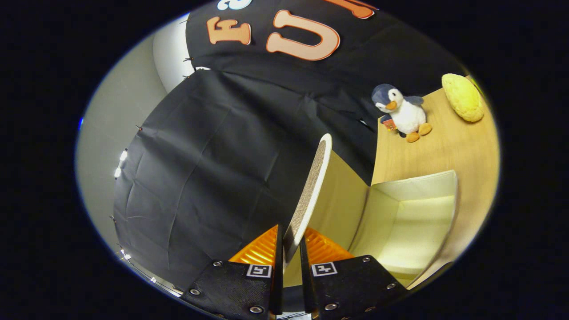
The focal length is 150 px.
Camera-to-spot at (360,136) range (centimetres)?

85 centimeters

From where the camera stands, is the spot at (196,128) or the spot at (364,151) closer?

the spot at (196,128)

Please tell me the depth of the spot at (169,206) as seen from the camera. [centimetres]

59 centimeters

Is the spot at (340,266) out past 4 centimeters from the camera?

yes

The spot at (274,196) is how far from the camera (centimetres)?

72 centimeters

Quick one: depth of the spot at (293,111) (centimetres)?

82 centimeters

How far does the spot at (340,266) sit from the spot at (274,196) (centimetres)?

68 centimeters

